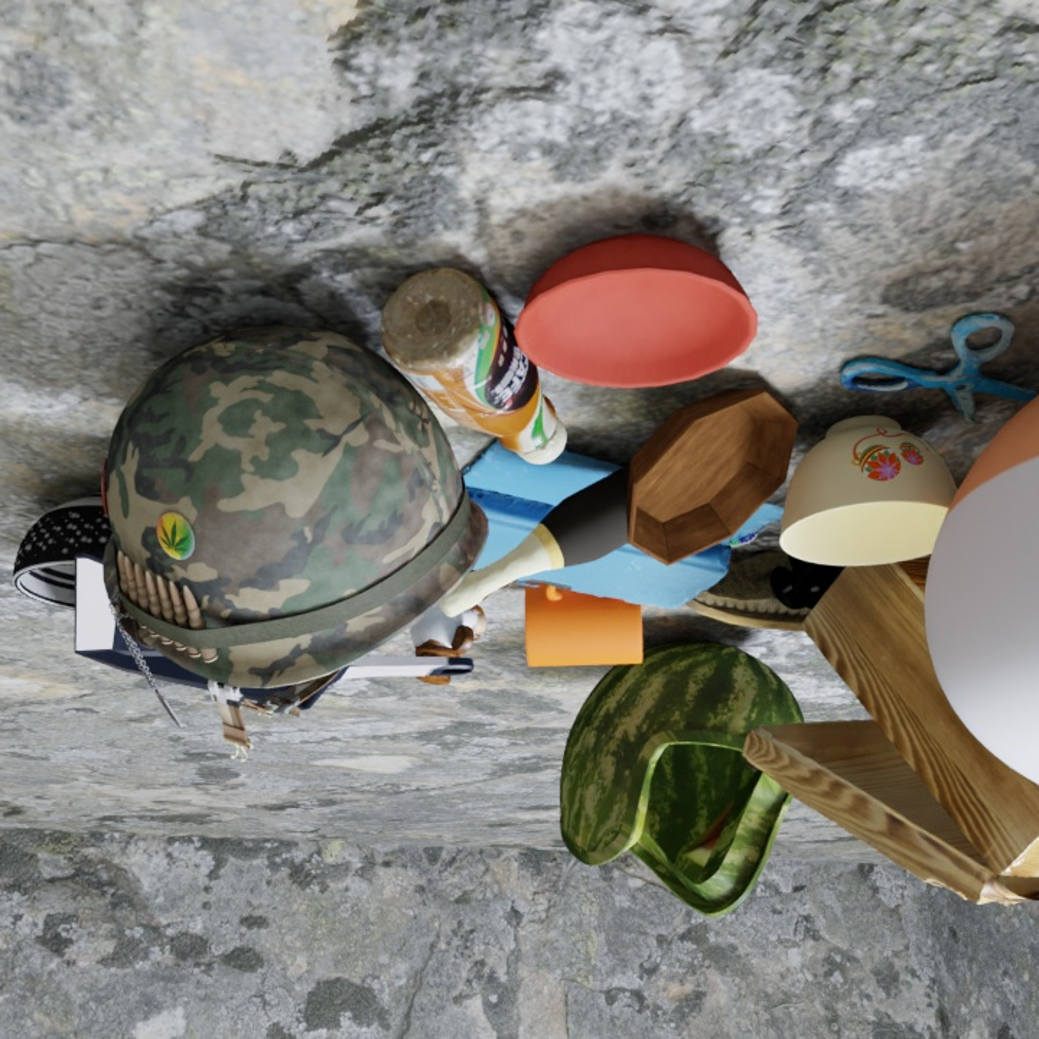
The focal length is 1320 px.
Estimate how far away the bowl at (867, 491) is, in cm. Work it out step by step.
Edges: (787, 491), (955, 491)
True size ~ 10.8 cm
Apparent size = 955 - 787 = 168 px
Depth = focal length * true size / apparent size = 1320 * 10.8 / 168 = 84.9 cm
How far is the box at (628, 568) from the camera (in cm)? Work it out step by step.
Edges: (463, 471), (754, 536)
True size ~ 21.7 cm
Apparent size = sqrt((754 - 463)**2 + (536 - 471)**2) = 298 px
Depth = focal length * true size / apparent size = 1320 * 21.7 / 298 = 96.1 cm
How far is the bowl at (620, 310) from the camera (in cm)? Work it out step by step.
Edges: (514, 322), (757, 322)
True size ~ 12.3 cm
Apparent size = 757 - 514 = 243 px
Depth = focal length * true size / apparent size = 1320 * 12.3 / 243 = 66.8 cm
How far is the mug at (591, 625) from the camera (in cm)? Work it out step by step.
Edges: (524, 626), (643, 626)
True size ~ 9.9 cm
Apparent size = 643 - 524 = 119 px
Depth = focal length * true size / apparent size = 1320 * 9.9 / 119 = 109.8 cm
